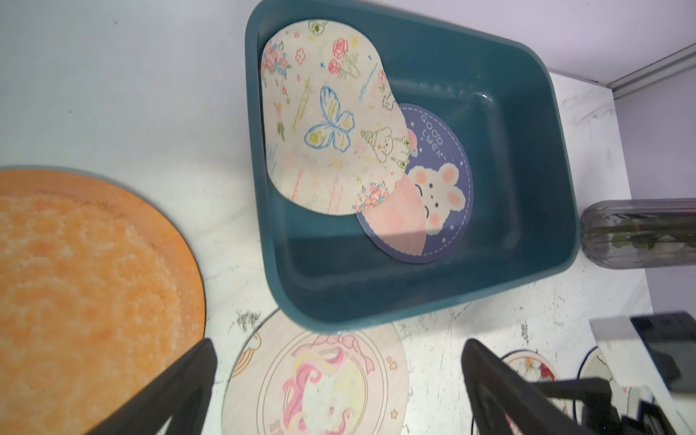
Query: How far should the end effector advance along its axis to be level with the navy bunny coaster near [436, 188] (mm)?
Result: 212 mm ahead.
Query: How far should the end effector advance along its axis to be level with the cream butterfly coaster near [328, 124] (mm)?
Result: 185 mm ahead.
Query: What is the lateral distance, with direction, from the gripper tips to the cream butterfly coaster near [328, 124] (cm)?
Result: Looks like 1.5 cm to the left.
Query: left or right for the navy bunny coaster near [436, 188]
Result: My answer: right.
